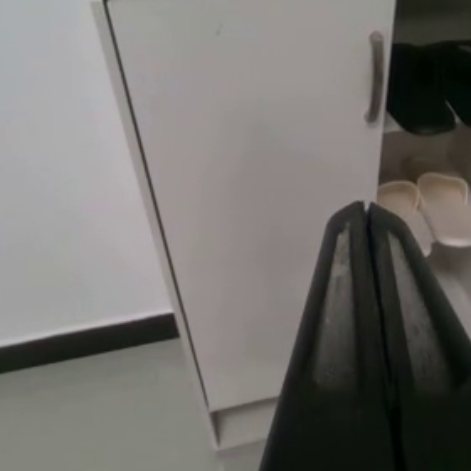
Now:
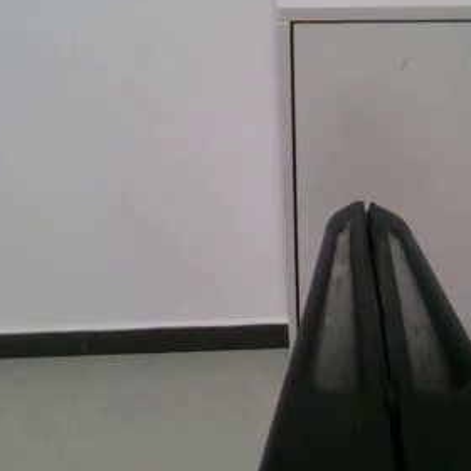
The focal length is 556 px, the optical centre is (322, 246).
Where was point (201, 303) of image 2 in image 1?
[94, 305]
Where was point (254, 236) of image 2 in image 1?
[136, 228]
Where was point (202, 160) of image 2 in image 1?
[68, 158]
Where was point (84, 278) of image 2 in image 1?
out of view
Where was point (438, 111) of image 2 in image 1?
[259, 72]
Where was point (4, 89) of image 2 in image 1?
out of view
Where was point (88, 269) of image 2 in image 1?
out of view
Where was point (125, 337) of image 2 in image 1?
[20, 352]
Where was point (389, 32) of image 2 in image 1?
[197, 1]
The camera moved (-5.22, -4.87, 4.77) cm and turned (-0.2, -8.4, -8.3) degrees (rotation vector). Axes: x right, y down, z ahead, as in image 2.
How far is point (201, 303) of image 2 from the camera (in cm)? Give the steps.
In image 1: (94, 305)
Lens distortion: small
Without the rotation = (94, 305) rotated by (0.2, 8.4, 8.3) degrees = (179, 274)
Parallax in y = 274 - 303 = -29 px
Pixels from centre = 274 - 246 = 28 px
Depth = (focal length × move down - pixels from centre × move ahead) / parallax = (556 × (-4.87) - 28 × 4.77) / (-29) = (-2707.72 - 133.56) / (-29) = -2841.28 / (-29) = 98.0 cm
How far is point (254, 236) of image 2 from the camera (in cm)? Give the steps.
In image 1: (136, 228)
Lens distortion: small
Without the rotation = (136, 228) rotated by (0.2, 8.4, 8.3) degrees = (227, 207)
Parallax in y = 207 - 236 = -29 px
Pixels from centre = 207 - 246 = -39 px
Depth = (focal length × move down - pixels from centre × move ahead) / parallax = (556 × (-4.87) - (-39) × 4.77) / (-29) = (-2707.72 - (-186.03)) / (-29) = -2521.69 / (-29) = 87.0 cm
